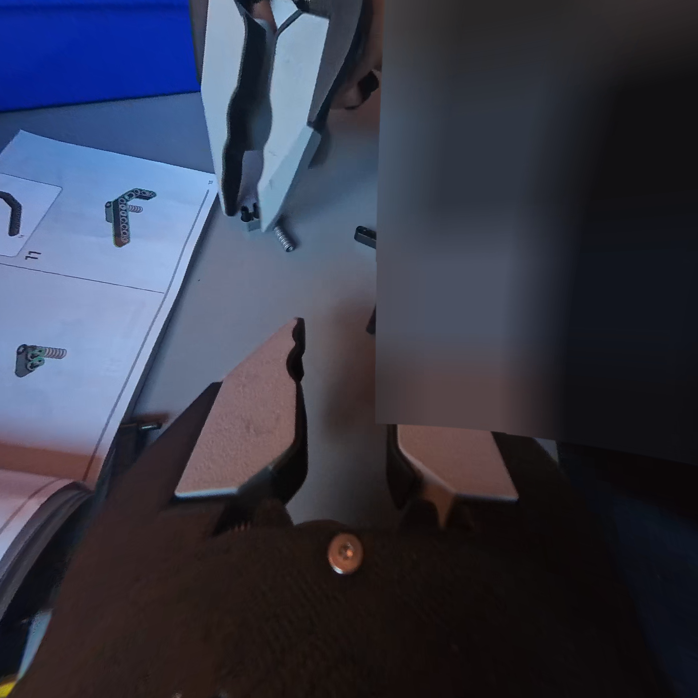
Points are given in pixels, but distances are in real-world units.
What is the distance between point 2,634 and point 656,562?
0.300 m

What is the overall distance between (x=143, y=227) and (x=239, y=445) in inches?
6.98

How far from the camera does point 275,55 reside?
14.3cm

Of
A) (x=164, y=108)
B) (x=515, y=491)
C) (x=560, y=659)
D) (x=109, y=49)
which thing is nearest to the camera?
(x=560, y=659)

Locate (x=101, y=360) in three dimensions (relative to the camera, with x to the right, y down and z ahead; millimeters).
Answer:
(-126, 6, 149)

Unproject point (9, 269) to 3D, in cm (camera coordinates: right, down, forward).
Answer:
(-18.2, -4.3, 15.7)

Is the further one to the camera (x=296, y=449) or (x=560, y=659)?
(x=296, y=449)

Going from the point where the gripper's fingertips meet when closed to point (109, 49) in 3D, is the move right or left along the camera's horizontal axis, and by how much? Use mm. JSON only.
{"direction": "left", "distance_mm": 155}

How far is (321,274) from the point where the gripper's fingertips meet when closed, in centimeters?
5.7

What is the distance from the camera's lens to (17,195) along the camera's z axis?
0.174m

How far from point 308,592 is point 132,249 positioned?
203 mm

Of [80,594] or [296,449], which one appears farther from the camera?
[296,449]

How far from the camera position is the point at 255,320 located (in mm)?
174

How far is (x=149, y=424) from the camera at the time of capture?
14.1 cm

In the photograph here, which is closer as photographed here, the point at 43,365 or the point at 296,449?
the point at 296,449

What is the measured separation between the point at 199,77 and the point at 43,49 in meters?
0.108

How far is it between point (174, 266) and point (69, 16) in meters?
0.156

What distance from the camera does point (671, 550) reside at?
0.162m

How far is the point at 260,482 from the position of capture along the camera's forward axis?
2.57 inches

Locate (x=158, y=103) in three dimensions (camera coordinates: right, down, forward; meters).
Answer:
(-0.145, -0.187, 0.223)

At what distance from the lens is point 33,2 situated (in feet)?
0.525

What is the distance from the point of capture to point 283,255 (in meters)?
0.194

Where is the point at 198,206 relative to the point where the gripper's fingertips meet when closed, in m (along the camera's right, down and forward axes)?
(-0.099, -0.079, 0.041)

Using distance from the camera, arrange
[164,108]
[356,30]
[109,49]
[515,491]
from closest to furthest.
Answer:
[515,491], [356,30], [109,49], [164,108]

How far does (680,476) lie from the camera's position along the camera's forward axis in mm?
166

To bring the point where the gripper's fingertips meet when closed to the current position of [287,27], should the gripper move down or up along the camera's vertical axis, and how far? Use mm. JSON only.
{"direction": "up", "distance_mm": 136}
